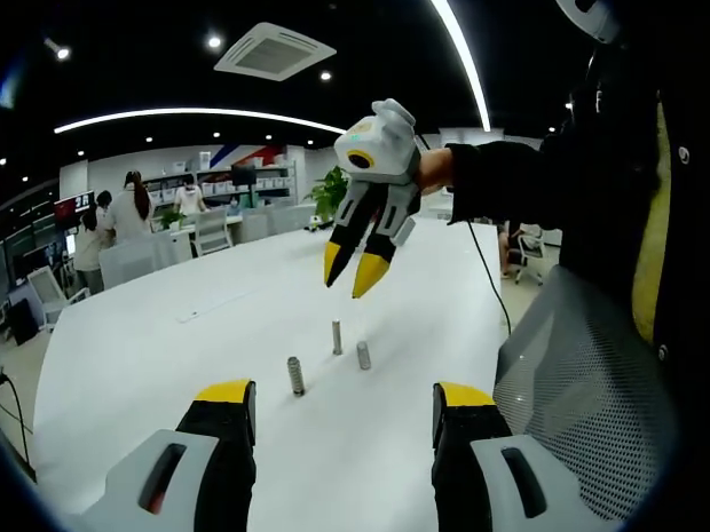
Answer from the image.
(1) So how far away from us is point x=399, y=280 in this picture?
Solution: It's 25.2 inches away.
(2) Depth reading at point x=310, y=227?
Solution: Looks like 58.1 inches.
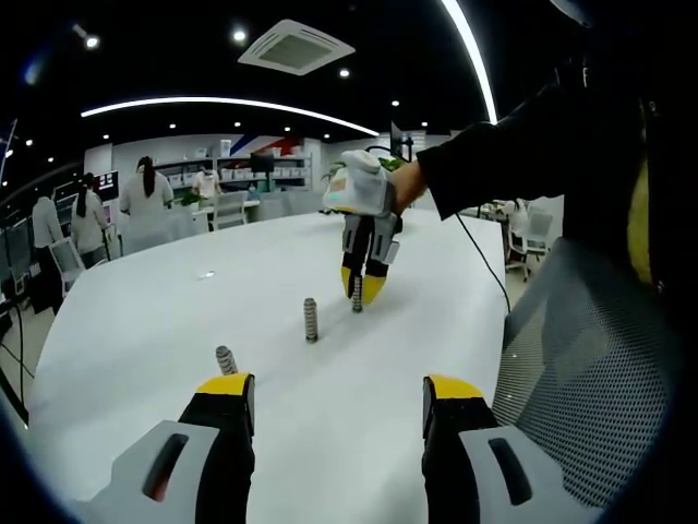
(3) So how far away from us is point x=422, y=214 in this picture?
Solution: It's 63.1 inches away.
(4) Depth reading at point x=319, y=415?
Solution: Looks like 7.0 inches.
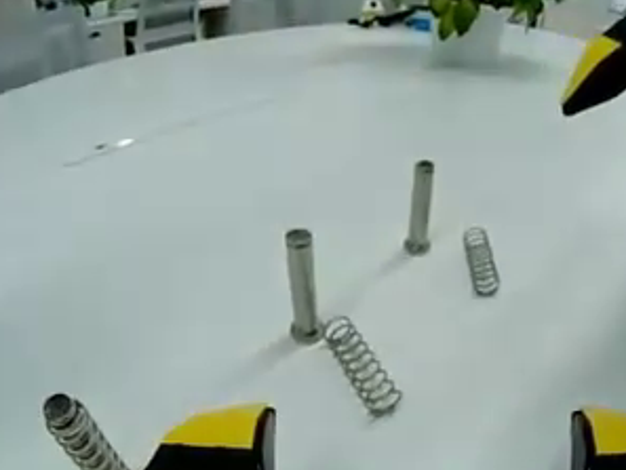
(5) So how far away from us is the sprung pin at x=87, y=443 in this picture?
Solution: It's 4.7 inches away.
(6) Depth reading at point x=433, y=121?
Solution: Looks like 19.4 inches.
